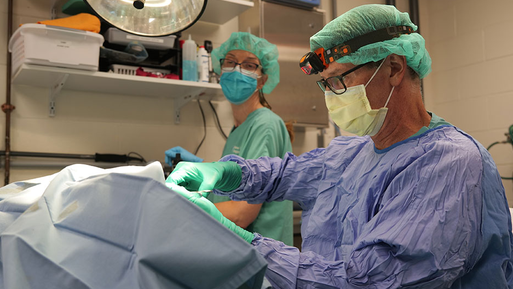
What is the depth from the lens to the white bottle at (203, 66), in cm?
250.0
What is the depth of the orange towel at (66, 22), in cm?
209.6
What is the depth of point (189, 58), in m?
2.45
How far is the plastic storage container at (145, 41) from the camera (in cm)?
232.4
